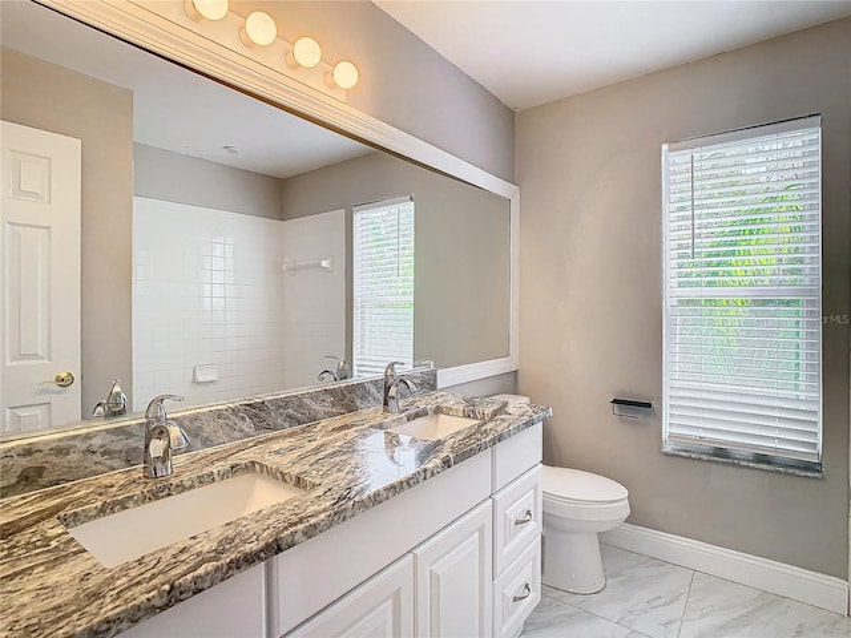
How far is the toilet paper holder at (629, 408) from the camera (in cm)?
237.1
